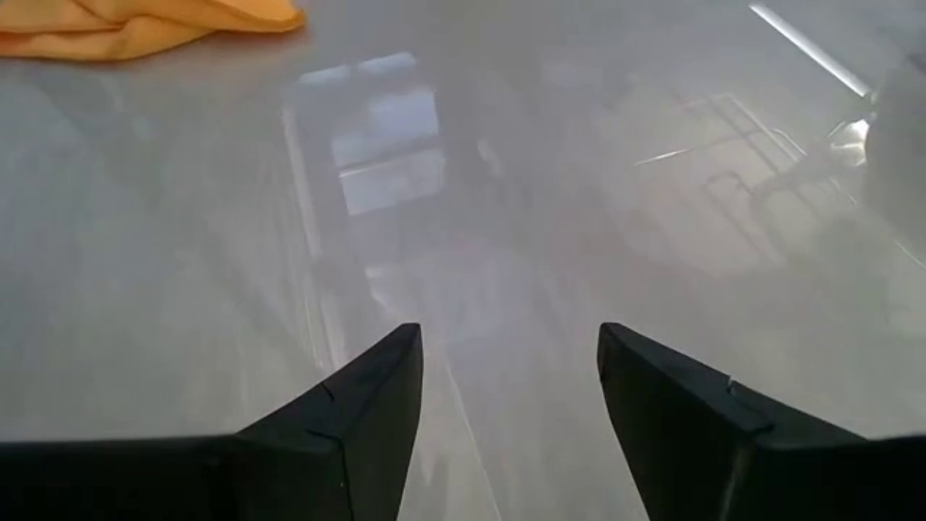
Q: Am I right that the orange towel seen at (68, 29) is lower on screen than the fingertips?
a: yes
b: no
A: b: no
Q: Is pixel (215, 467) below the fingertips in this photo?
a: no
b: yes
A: b: yes
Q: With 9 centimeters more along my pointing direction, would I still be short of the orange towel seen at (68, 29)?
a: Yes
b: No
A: a: Yes
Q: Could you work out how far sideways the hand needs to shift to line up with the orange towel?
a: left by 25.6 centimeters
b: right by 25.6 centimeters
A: a: left by 25.6 centimeters
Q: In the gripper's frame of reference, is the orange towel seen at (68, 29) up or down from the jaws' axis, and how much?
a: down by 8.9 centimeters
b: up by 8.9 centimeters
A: b: up by 8.9 centimeters
